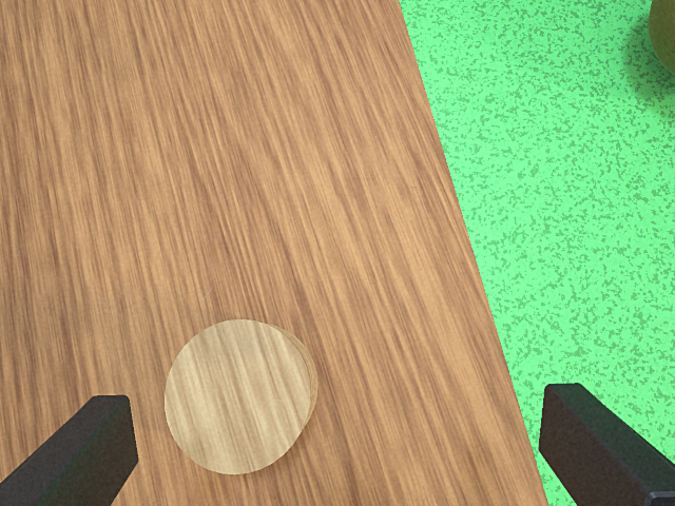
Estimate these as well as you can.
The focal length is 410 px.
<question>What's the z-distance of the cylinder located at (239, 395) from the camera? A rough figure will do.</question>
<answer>About 152 millimeters.</answer>
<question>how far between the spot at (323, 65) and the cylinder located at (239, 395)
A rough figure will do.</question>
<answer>About 165 millimeters.</answer>
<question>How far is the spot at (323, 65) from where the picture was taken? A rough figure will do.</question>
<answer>About 214 millimeters.</answer>
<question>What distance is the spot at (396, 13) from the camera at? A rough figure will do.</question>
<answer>About 219 millimeters.</answer>
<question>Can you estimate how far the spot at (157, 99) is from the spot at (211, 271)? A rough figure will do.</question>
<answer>About 98 millimeters.</answer>
